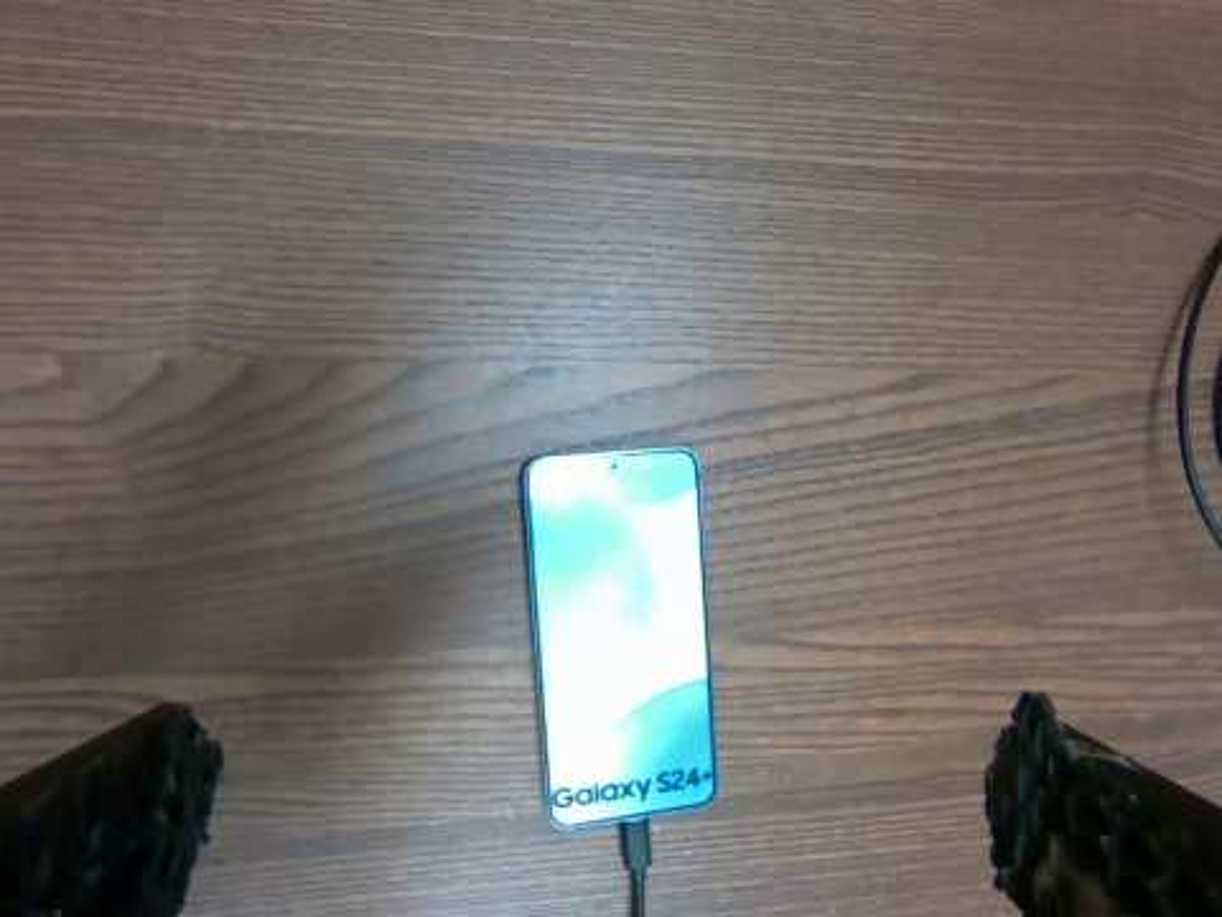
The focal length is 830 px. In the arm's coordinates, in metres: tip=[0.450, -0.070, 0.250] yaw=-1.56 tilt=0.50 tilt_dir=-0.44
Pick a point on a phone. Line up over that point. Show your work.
Phone: at (614, 500)
Spot straight below the gripper: (467, 533)
Gap right in the image ≈ 0.060 m
Gap up in the image ≈ 0.014 m
Image right, in the arm's axes = (cos(yaw), sin(yaw)) = (cos(-1.56), sin(-1.56)) = (0.011, -1.000)
Image up, in the arm's axes = (-sin(yaw), cos(yaw)) = (1.000, 0.011)
Move = gap right * image right + gap up * image up = 0.060 * (0.011, -1.000) + 0.014 * (1.000, 0.011) = (0.015, -0.060) m
New position = tip + move = (0.450, -0.070) + (0.015, -0.060) = (0.465, -0.130) m
Distance to move = sqrt(0.015^2 + (-0.060)^2) = 0.062 m
Lined up before moving (within 0.02 m)? 0.062 >= 0.02, so no
